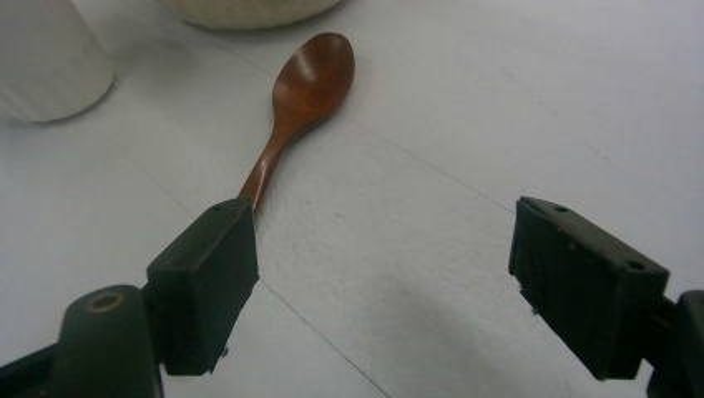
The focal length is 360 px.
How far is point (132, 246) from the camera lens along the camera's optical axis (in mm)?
160

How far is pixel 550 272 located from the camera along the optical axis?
0.268ft

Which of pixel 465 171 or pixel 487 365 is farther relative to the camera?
pixel 465 171

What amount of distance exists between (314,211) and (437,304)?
2.62 inches

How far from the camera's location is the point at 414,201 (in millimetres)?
166

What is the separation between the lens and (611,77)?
0.678ft

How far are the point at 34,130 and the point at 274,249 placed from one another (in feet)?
0.54

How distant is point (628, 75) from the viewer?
20.7 cm

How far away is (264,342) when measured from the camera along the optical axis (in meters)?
0.14

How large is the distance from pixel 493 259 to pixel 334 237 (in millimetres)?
67

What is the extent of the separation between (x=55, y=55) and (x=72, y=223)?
8.7 cm

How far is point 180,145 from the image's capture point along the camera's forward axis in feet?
0.63

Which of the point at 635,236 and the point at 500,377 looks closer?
the point at 500,377

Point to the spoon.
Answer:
[301, 100]

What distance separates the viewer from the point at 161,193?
6.90 inches

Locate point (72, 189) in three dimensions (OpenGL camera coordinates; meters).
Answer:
(-0.139, 0.004, -0.179)

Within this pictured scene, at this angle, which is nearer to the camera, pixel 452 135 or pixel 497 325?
pixel 497 325

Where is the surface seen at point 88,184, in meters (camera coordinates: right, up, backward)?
(-0.132, 0.007, -0.180)

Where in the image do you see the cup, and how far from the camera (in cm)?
(47, 57), 17.8 cm
